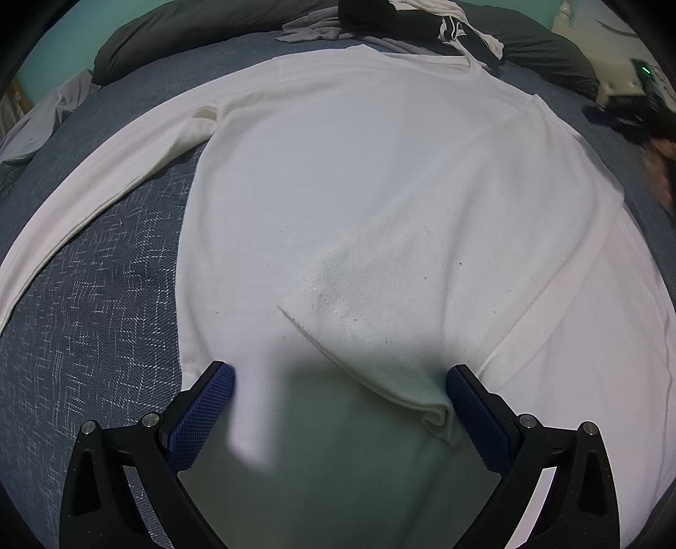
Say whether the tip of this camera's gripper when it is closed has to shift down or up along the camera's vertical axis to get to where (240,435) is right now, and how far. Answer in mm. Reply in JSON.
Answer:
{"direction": "down", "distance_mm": 31}

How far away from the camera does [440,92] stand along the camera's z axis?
7.30 inches

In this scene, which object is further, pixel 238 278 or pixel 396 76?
pixel 396 76

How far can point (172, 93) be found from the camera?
0.207 metres

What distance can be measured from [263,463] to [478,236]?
6.04 inches

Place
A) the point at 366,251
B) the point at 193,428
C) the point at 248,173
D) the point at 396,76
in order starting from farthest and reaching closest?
the point at 396,76
the point at 248,173
the point at 366,251
the point at 193,428

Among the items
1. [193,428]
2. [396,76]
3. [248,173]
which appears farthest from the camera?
[396,76]

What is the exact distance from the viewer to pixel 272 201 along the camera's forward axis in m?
0.137

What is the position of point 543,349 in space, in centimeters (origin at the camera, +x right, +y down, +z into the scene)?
(11.3, 3.4, 10.9)

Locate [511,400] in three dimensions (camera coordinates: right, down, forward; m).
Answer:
(0.087, 0.057, 0.102)

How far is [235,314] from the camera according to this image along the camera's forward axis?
11.7cm

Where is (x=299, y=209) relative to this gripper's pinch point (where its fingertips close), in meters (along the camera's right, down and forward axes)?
(-0.020, -0.076, 0.004)

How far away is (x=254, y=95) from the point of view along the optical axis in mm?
167

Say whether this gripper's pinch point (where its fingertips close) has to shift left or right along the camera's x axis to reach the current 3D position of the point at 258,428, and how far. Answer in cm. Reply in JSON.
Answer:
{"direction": "left", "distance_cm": 3.4}

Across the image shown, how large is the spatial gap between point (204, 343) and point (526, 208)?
20.2 centimetres

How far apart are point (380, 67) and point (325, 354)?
0.282 meters

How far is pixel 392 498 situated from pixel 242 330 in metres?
0.104

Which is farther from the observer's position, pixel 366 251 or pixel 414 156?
pixel 414 156

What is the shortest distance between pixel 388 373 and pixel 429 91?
24.0cm

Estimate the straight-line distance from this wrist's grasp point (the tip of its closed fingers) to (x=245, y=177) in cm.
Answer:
11.7

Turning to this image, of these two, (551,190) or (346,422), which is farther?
(551,190)

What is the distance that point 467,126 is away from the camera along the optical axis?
6.35 inches

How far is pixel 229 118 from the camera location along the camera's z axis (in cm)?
15.9

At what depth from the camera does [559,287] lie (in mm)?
116

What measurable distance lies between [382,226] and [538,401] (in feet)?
0.420

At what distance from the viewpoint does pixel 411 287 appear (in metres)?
0.115

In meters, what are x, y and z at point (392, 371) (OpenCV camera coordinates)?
(0.022, 0.034, 0.102)
